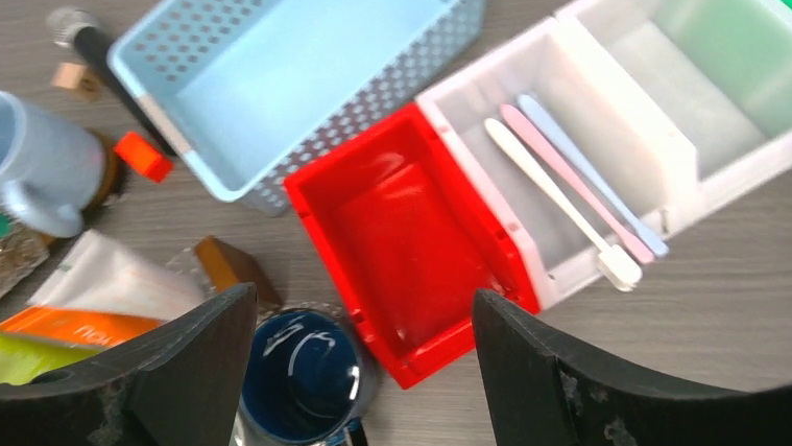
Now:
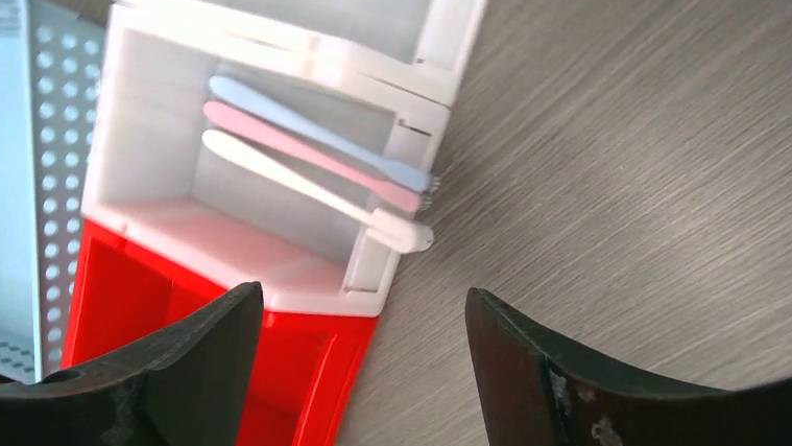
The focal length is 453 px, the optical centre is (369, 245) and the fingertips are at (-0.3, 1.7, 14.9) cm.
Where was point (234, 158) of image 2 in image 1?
[505, 146]
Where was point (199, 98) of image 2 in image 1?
[504, 99]
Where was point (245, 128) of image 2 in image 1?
[528, 136]
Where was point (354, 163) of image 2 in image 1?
[611, 209]
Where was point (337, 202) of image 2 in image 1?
[585, 223]
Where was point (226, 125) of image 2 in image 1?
[513, 126]
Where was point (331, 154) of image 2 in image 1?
[595, 192]
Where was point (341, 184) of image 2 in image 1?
[591, 213]
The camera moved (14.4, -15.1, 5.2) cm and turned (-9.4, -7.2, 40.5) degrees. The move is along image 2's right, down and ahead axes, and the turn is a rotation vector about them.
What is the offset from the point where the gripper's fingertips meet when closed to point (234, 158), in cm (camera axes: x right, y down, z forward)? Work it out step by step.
Match in image 1: (505, 146)
Lens distortion: small
Without the rotation = (505, 146) rotated by (9.4, 7.2, -40.5) degrees = (440, -28)
Parallax in x = 440 − 234 = 206 px
Pixels from centre = 440 − 369 = 71 px
Depth = (focal length × move right − pixels from centre × move ahead) / parallax = (453 × 14.4 − 71 × 5.2) / 206 = (6523.2 − 369.2) / 206 = 6154 / 206 = 29.9 cm
Right of the camera = (x − centre x) × depth / focal length = (234 − 369) × 29.9 / 453 = -8.9 cm
Down from the camera = (y − centre y) × depth / focal length = (158 − 245) × 29.9 / 453 = -5.7 cm
Offset = (right, down, depth) − fingertips = (-8.9, -5.7, 29.9) − (-0.3, 1.7, 14.9) = (-8.6, -7.4, 15.0) cm
Between the fingers? no
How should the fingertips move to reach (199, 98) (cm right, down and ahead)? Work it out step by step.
Match in image 1: (504, 99)
Lens distortion: small
Without the rotation = (504, 99) rotated by (9.4, 7.2, -40.5) degrees = (406, -70)
Parallax in x = 406 − 199 = 207 px
Pixels from centre = 406 − 369 = 37 px
Depth = (focal length × move right − pixels from centre × move ahead) / parallax = (453 × 14.4 − 37 × 5.2) / 207 = (6523.2 − 192.4) / 207 = 6330.8 / 207 = 30.6 cm
Right of the camera = (x − centre x) × depth / focal length = (199 − 369) × 30.6 / 453 = -11.5 cm
Down from the camera = (y − centre y) × depth / focal length = (98 − 245) × 30.6 / 453 = -9.9 cm
Offset = (right, down, depth) − fingertips = (-11.5, -9.9, 30.6) − (-0.3, 1.7, 14.9) = (-11.2, -11.6, 15.7) cm
Between the fingers? no
